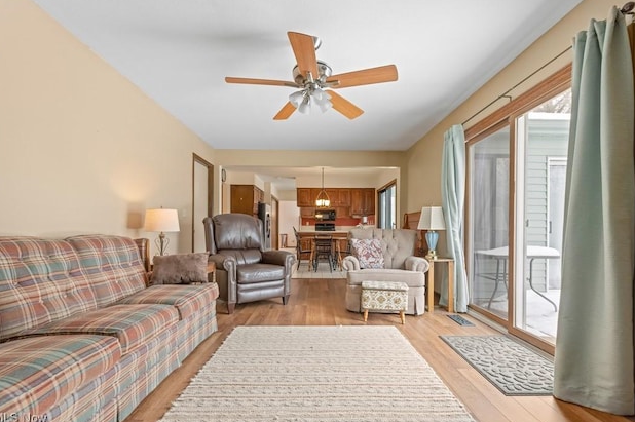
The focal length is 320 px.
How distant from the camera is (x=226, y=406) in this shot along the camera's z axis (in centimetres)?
177

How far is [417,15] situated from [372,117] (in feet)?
6.86

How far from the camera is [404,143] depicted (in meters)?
5.66

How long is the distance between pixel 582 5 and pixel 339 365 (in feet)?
9.69

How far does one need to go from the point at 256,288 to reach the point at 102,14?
9.73ft

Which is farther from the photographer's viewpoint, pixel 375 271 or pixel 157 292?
pixel 375 271

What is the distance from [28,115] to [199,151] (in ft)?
10.9

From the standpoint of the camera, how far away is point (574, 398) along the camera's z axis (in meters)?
1.83

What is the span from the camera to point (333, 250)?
7.36 m

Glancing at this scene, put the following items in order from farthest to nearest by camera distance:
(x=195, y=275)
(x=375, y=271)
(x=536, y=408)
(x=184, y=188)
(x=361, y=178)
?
(x=361, y=178) > (x=184, y=188) > (x=375, y=271) > (x=195, y=275) > (x=536, y=408)

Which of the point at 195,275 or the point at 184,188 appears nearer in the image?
the point at 195,275

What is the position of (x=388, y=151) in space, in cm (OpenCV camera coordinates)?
(141, -117, 623)

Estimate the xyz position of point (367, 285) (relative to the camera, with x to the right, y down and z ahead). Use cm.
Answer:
(54, 81, 342)

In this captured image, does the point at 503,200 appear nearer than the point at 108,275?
No

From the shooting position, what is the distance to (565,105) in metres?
2.65

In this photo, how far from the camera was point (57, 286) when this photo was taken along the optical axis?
75.2 inches

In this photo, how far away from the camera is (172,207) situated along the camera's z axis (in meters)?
4.33

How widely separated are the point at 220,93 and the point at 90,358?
9.63 feet

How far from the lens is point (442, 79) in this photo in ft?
10.4

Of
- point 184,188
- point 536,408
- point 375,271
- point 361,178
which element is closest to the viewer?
point 536,408

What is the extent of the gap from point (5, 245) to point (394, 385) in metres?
2.38

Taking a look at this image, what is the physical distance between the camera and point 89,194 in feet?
8.90

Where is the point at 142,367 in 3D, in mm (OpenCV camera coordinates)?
(-1023, 913, 1858)
